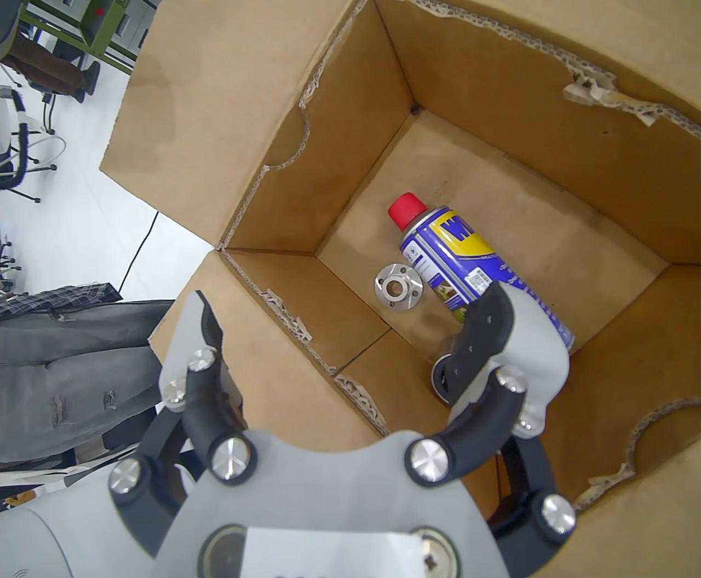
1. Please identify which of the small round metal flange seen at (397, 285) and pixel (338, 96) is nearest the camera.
pixel (338, 96)
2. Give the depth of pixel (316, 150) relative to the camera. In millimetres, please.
233
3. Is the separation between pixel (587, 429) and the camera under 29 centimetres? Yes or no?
Yes.
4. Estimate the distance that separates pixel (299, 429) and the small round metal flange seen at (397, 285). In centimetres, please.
18.3
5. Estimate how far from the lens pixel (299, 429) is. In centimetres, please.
19.0
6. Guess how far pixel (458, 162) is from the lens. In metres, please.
0.271
